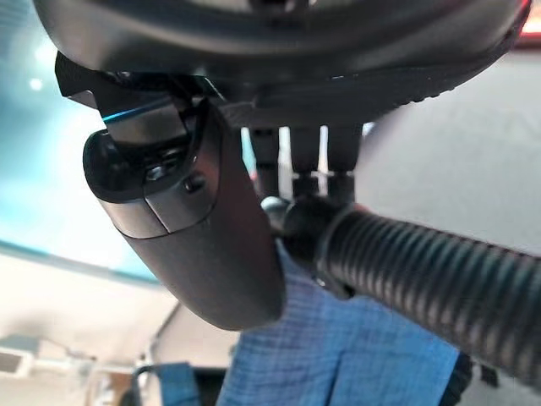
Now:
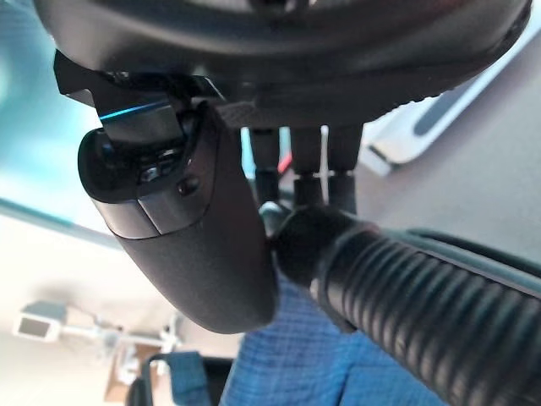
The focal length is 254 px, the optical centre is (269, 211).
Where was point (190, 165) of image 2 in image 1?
on the gripper
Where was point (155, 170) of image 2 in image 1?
on the gripper
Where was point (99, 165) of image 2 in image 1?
on the gripper
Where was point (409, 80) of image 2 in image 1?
on the gripper
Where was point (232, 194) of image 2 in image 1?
on the gripper
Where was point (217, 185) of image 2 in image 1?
on the gripper
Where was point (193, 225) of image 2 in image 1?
on the gripper
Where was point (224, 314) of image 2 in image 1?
on the gripper
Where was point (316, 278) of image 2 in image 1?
on the gripper
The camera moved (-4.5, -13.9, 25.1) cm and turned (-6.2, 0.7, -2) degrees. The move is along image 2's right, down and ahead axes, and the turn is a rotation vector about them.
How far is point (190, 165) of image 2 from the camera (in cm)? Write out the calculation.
Match in image 1: it moves with the camera, so can't triangulate
Estimated depth ≈ 6.0 cm
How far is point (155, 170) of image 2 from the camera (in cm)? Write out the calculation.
Match in image 1: it moves with the camera, so can't triangulate
Estimated depth ≈ 6.3 cm
